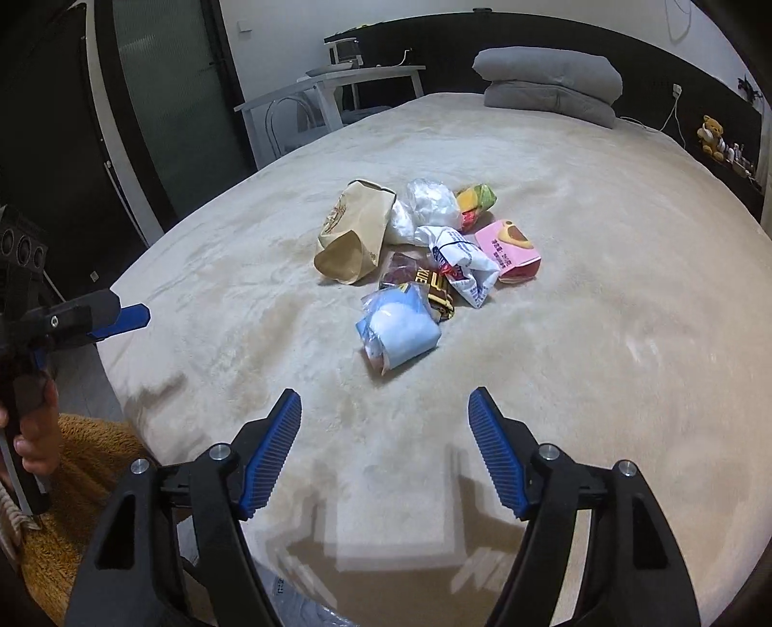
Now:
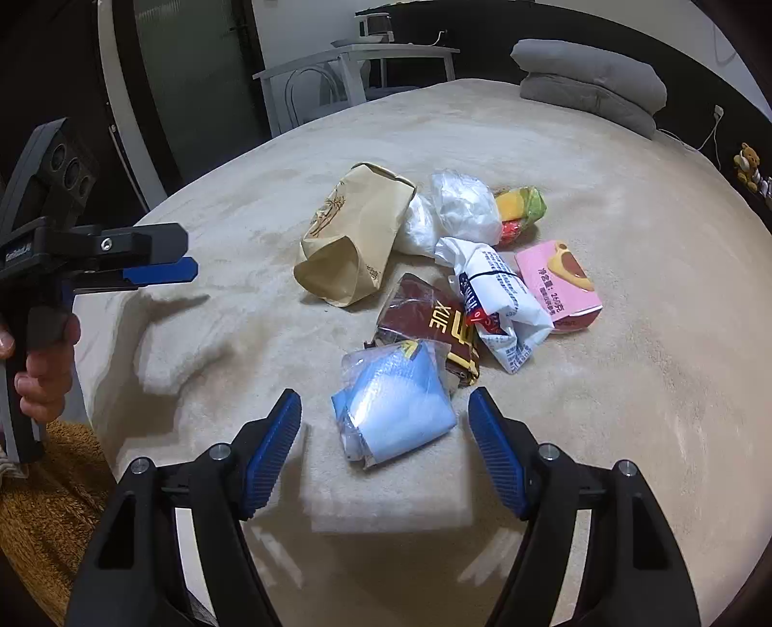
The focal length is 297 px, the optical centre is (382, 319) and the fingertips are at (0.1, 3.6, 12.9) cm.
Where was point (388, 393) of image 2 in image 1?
[393, 312]
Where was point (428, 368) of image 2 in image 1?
[416, 297]
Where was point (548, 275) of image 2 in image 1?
[499, 243]
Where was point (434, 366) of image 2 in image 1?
[421, 299]
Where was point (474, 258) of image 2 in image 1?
[442, 236]
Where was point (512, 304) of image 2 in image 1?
[467, 257]
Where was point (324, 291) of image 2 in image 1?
[337, 273]
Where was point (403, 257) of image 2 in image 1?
[391, 246]
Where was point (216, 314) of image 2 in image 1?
[252, 300]
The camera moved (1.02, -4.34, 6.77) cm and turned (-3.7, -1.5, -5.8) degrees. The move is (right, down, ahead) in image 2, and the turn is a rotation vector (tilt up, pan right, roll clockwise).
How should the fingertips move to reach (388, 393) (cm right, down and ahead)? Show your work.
In image 1: (393, 312)
Lens distortion: small
Without the rotation = (393, 312) rotated by (3.7, 1.5, 5.8) degrees = (402, 294)
Disparity in y = 294 - 393 = -99 px
Pixels from centre = 294 - 319 = -25 px
Depth = (focal length * move down - pixels from centre * move ahead) / disparity = (297 * (-4.34) - (-25) * 6.77) / (-99) = (-1288.98 - (-169.25)) / (-99) = -1119.73 / (-99) = 11.3 cm
Right of the camera = (x - centre x) * depth / focal length = (388 - 382) * 11.3 / 297 = 0.2 cm
Down from the camera = (y - centre y) * depth / focal length = (393 - 319) * 11.3 / 297 = 2.8 cm
From the fingertips = (right, down, depth) - fingertips = (0.2, 2.8, 11.3) - (0.1, 3.6, 12.9) = (0.1, -0.8, -1.6) cm
Between the fingers? maybe
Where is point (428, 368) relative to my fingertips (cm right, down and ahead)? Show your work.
In image 1: (416, 297)
Lens distortion: small
Without the rotation = (416, 297) rotated by (3.7, 1.5, 5.8) degrees = (427, 282)
Disparity in y = 282 - 368 = -86 px
Pixels from centre = 282 - 319 = -37 px
Depth = (focal length * move down - pixels from centre * move ahead) / disparity = (297 * (-4.34) - (-37) * 6.77) / (-86) = (-1288.98 - (-250.49)) / (-86) = -1038.49 / (-86) = 12.1 cm
Right of the camera = (x - centre x) * depth / focal length = (428 - 382) * 12.1 / 297 = 1.9 cm
Down from the camera = (y - centre y) * depth / focal length = (368 - 319) * 12.1 / 297 = 2.0 cm
From the fingertips = (right, down, depth) - fingertips = (1.9, 2.0, 12.1) - (0.1, 3.6, 12.9) = (1.8, -1.6, -0.8) cm
Between the fingers? maybe
